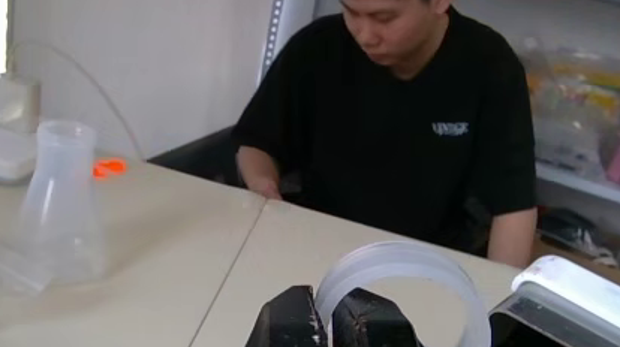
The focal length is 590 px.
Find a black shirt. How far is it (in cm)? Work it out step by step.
Pixel: (441, 151)
Edge pixels: (234, 137), (530, 123)
Size in the image = √((530 - 234)² + (137 - 123)²) = 296 px
Actual size ≈ 53.7 cm
Depth = focal length · actual size / size in the image = 590 · 53.7 / 296 = 107.0 cm
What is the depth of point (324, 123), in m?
1.09
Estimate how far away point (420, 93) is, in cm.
101.5
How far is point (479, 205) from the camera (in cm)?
109.6
